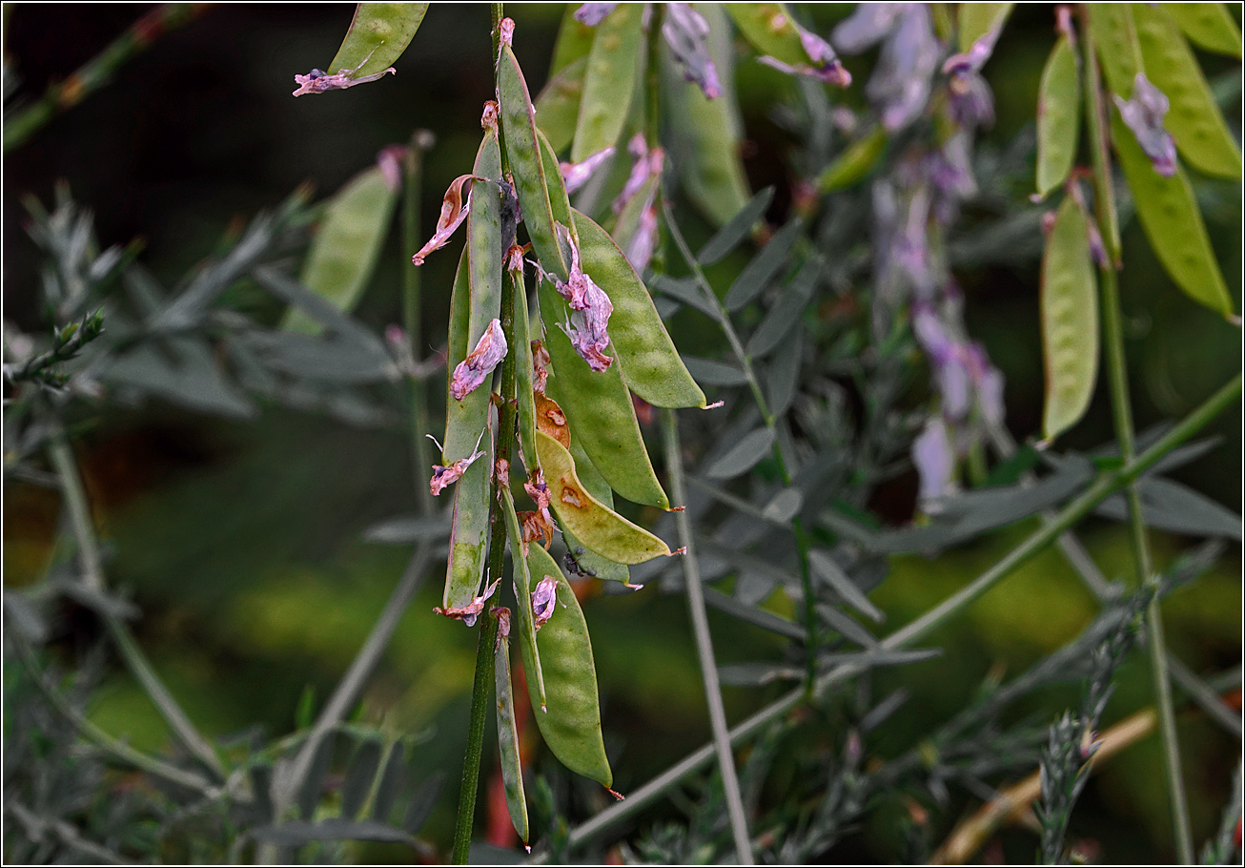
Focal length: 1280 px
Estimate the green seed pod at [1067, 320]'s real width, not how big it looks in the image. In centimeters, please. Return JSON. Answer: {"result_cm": 0.6}
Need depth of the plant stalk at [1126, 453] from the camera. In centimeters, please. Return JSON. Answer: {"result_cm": 13.4}
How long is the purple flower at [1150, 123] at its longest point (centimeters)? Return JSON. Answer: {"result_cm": 1.0}
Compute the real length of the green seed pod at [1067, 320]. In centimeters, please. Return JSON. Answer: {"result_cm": 2.5}
